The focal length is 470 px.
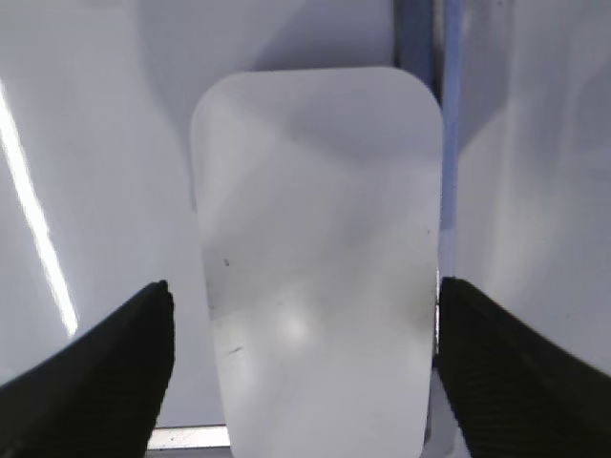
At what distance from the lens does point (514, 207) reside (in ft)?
0.539

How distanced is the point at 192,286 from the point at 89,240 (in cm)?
4.0

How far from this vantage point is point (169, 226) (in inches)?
6.55

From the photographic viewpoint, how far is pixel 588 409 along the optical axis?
0.066 meters

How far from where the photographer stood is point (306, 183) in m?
0.125

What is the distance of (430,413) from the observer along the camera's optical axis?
0.179 meters

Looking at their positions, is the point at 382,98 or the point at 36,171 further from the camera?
the point at 36,171

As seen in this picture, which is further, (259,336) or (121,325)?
(259,336)

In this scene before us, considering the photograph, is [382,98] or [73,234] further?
[73,234]

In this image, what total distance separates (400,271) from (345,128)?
42 millimetres

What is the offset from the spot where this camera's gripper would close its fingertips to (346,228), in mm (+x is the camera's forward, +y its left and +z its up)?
(6, -12, 21)

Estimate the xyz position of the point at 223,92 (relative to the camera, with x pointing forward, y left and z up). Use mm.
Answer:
(124, 22, 32)

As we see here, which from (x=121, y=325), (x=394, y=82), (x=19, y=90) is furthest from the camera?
(x=19, y=90)

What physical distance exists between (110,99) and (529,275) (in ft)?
0.519

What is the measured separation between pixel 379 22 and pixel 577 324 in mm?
137

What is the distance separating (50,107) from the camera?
151 mm

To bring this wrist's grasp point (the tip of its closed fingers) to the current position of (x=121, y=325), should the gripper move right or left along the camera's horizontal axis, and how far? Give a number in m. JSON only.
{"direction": "left", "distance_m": 0.036}

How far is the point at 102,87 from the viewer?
0.487 ft

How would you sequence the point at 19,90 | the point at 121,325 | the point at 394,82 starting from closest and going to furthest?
the point at 121,325
the point at 394,82
the point at 19,90

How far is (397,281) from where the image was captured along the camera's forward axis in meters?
0.131

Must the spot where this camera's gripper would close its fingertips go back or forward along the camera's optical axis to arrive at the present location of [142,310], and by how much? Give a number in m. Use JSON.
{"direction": "back", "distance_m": 0.021}

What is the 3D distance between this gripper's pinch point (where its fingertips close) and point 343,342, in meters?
0.024

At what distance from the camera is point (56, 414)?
0.068m

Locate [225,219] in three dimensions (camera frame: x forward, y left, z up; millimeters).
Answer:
(127, 22, -2)

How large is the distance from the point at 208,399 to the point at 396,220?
0.395 feet

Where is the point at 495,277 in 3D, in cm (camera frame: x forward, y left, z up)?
(17.5, -7.0, -2.4)

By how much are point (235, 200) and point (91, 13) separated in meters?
0.073
